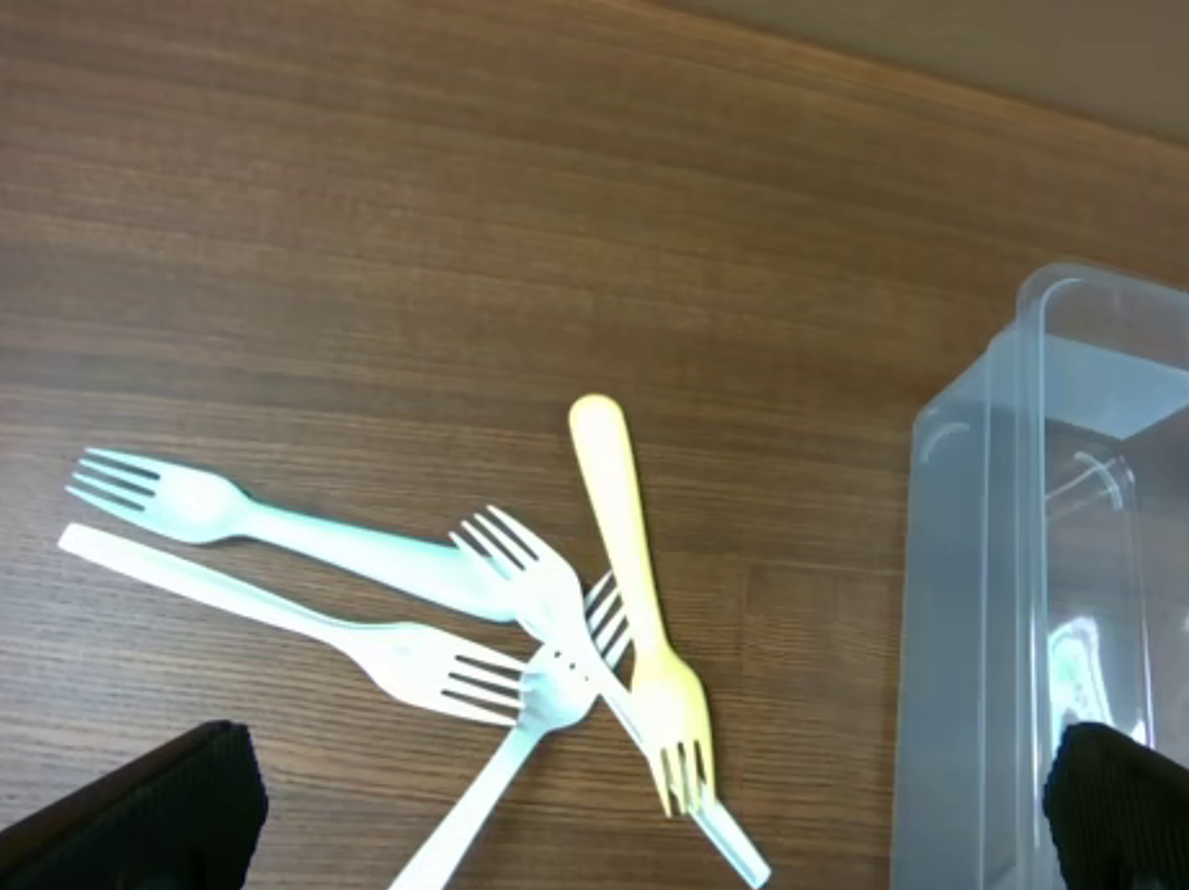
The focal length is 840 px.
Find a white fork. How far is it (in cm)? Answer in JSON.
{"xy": [434, 669], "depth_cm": 29.2}
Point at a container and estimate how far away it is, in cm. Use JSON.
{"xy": [1156, 592], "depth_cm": 36.9}
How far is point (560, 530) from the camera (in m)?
0.322
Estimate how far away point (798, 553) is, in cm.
34.0
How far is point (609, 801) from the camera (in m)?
0.293
